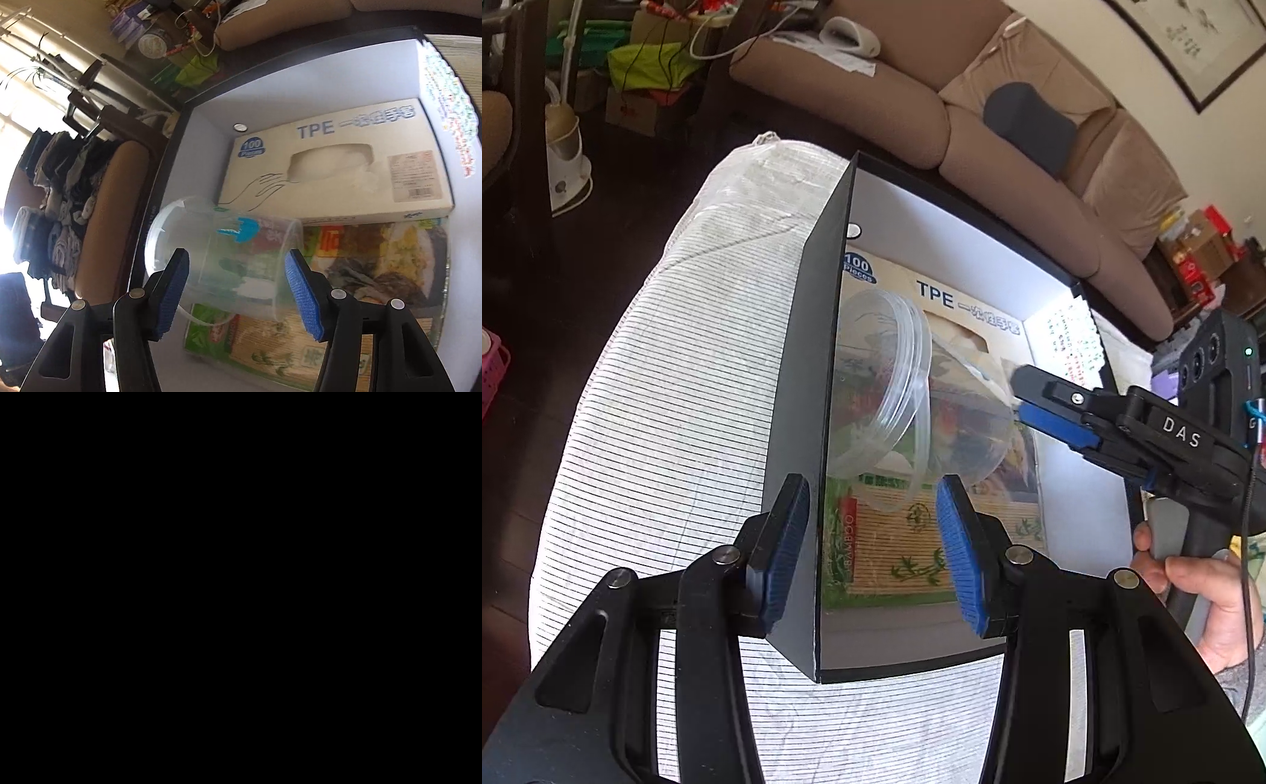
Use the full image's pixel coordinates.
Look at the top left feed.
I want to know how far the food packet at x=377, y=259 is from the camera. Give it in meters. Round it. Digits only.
0.15
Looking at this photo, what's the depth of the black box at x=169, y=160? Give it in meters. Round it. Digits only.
0.23
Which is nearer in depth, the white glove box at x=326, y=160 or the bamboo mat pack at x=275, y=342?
bamboo mat pack
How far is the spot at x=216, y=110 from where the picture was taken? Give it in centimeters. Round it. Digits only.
26
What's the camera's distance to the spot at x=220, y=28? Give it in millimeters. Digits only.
722
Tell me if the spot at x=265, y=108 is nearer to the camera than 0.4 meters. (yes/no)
Yes.
